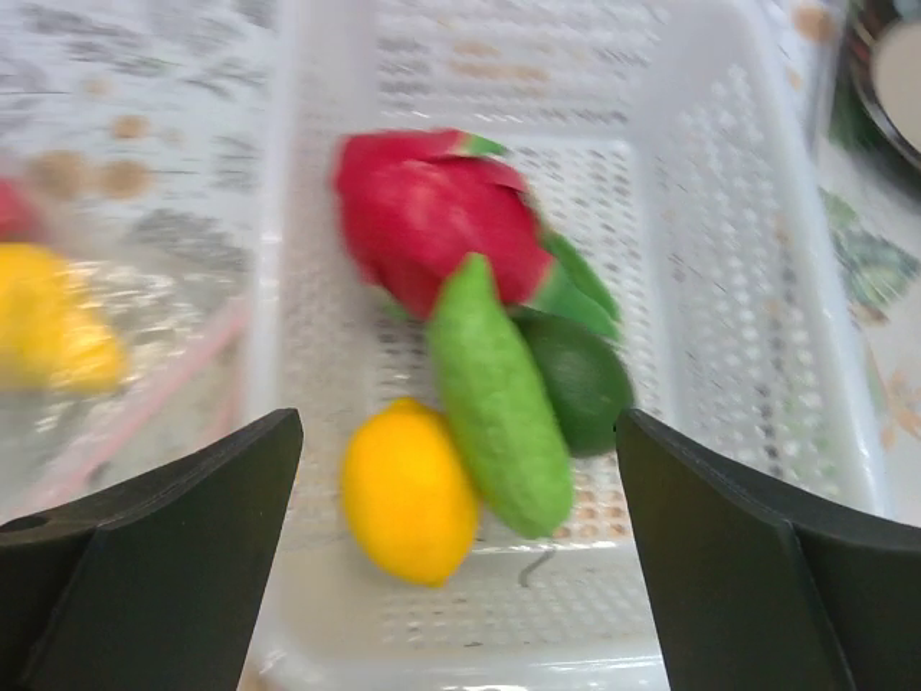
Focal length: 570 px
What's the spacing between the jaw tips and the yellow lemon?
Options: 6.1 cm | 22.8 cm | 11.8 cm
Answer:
11.8 cm
